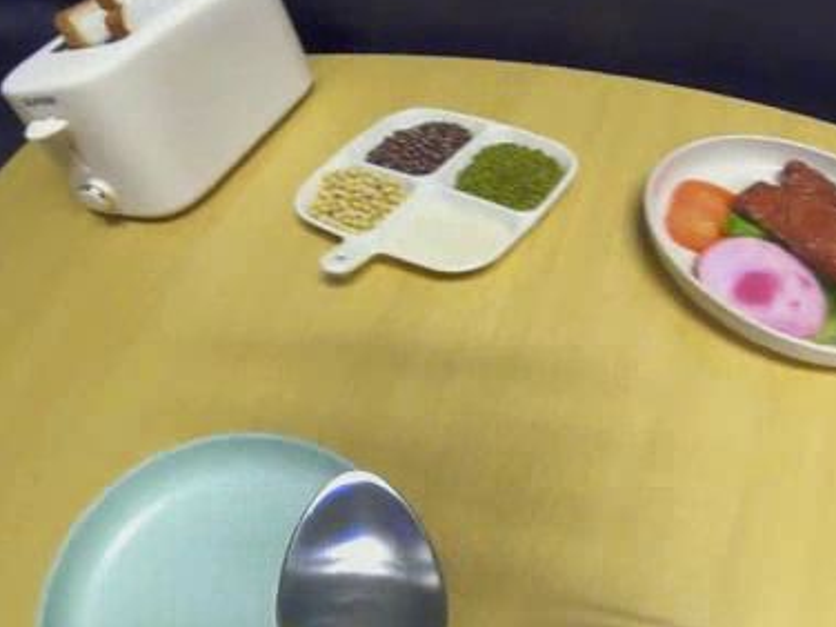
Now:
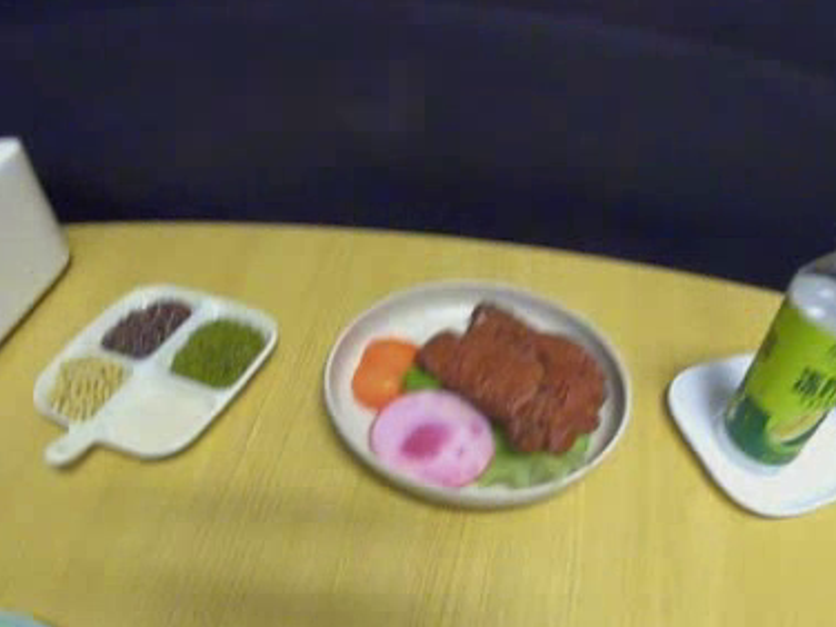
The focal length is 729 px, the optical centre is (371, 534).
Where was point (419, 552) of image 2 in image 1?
[753, 404]
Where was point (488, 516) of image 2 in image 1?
[823, 376]
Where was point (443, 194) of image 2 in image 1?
[726, 53]
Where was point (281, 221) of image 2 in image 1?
[549, 63]
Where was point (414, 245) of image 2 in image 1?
[700, 102]
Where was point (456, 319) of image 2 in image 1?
[767, 173]
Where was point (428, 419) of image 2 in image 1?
[756, 265]
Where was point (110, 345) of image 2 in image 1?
[380, 161]
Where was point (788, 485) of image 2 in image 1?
out of view
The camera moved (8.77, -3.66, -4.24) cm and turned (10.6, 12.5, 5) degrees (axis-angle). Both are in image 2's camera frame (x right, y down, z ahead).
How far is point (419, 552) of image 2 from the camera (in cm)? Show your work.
Match in image 1: (753, 404)
Lens distortion: too large to triangulate
Depth ≈ 42.1 cm
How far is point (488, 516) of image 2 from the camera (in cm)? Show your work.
Match in image 1: (823, 376)
Lens distortion: too large to triangulate
Depth ≈ 43.1 cm
